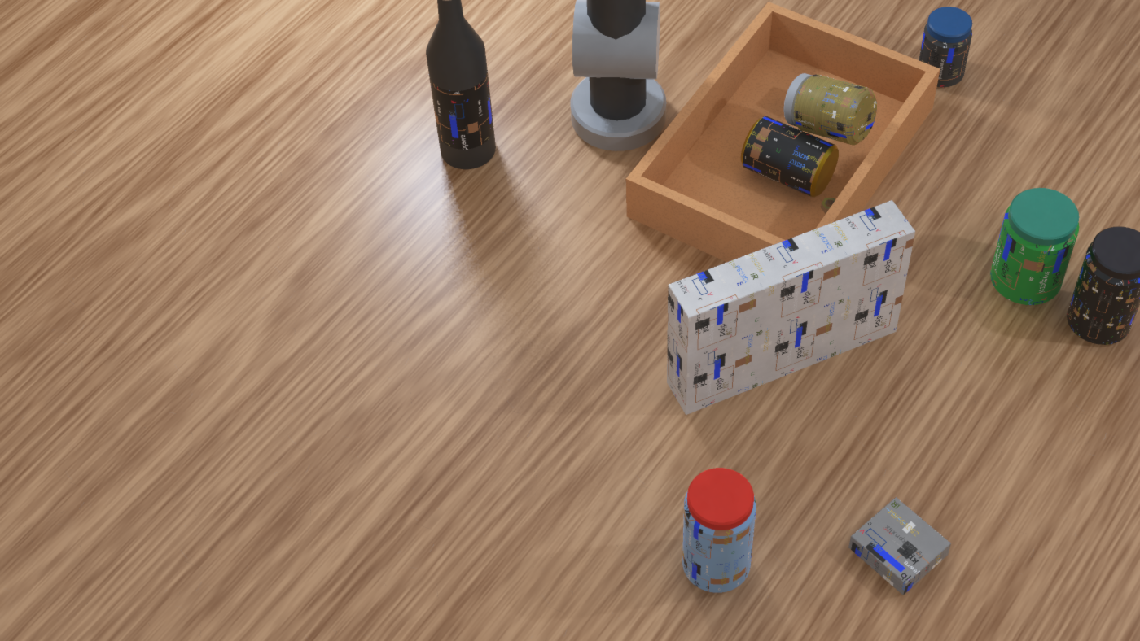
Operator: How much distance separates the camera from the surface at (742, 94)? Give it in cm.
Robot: 236 centimeters
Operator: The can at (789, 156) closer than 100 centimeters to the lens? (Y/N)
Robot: N
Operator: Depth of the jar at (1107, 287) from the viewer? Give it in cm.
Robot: 200 centimeters
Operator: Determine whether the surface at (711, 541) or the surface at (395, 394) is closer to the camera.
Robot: the surface at (711, 541)
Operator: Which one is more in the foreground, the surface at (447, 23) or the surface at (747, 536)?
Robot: the surface at (747, 536)
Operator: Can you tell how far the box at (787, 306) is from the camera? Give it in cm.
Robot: 196 centimeters
